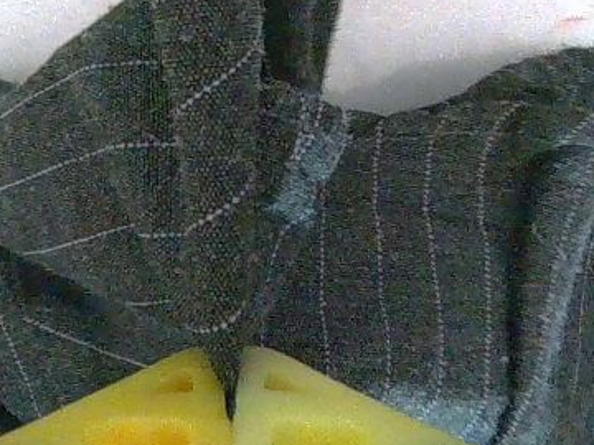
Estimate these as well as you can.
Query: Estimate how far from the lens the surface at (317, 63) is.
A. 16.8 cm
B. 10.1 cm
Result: A
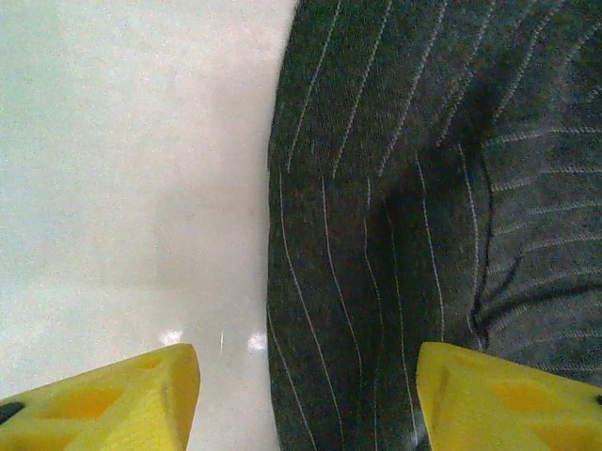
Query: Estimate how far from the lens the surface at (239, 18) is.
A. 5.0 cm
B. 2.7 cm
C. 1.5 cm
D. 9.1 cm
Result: D
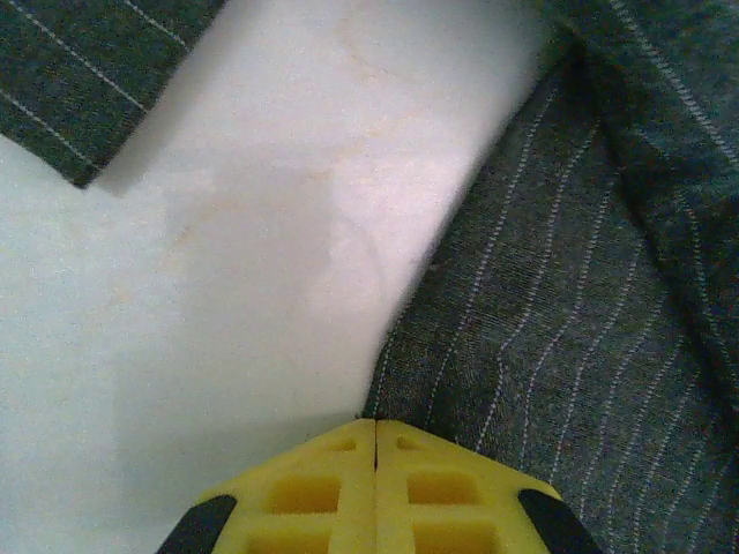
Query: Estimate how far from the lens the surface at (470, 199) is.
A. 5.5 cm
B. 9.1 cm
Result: B
